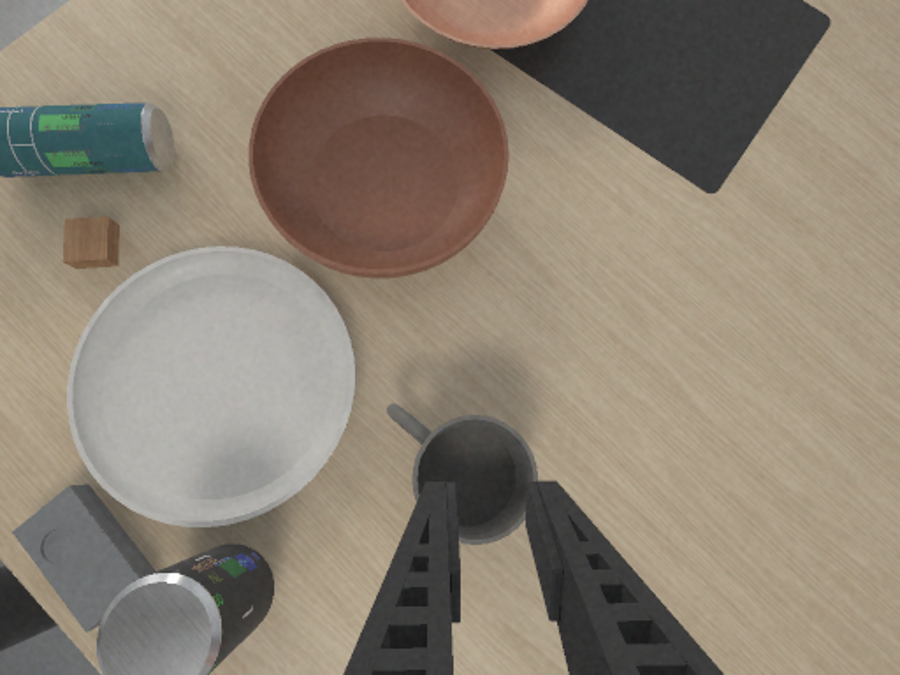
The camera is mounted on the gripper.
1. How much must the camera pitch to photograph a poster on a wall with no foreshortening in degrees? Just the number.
78
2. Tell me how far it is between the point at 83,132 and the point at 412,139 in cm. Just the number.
26
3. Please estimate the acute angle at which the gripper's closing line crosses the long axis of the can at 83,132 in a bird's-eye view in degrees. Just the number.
3
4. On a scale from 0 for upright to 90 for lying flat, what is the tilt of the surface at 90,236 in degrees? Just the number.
90
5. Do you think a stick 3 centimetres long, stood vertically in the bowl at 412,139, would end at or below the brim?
yes
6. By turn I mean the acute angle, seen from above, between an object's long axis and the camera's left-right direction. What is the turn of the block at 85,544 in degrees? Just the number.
48
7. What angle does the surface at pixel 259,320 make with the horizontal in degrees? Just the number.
0
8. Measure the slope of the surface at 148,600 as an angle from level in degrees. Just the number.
0
